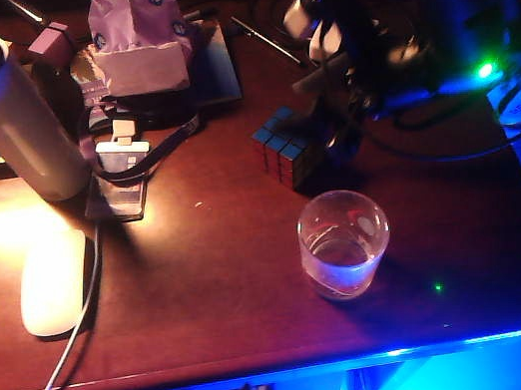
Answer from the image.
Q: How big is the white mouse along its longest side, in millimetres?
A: approximately 110 millimeters
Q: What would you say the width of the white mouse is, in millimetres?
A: approximately 59 millimeters
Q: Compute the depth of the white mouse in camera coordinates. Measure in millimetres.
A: approximately 461 millimeters
